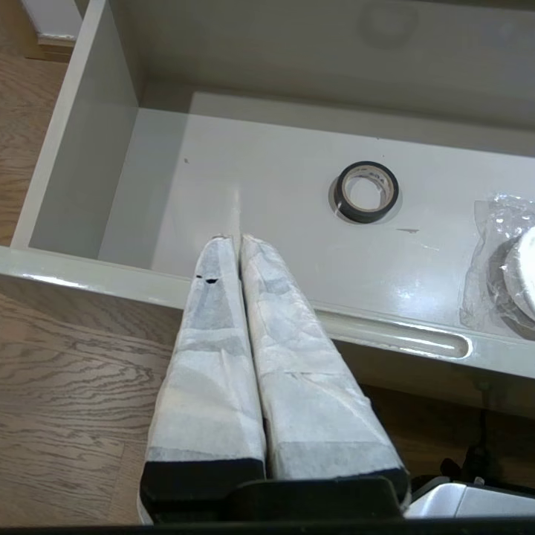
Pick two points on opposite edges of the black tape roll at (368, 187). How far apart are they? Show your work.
True span ≈ 7.0 cm
Edge pixels: (342, 214), (388, 168)
Span in pixels = √((388 − 342)² + (214 − 168)²) = 65 px
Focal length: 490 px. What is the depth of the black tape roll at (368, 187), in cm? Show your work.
Depth = focal length × true span ÷ span in pixels = 490 × 7.0 ÷ 65 = 52.8 cm
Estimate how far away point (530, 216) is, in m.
0.489
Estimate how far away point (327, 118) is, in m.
0.552
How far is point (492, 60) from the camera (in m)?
0.436
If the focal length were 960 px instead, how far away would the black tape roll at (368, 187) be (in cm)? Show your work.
Depth = focal length × true span ÷ span in pixels = 960 × 7.0 ÷ 65 = 103.4 cm
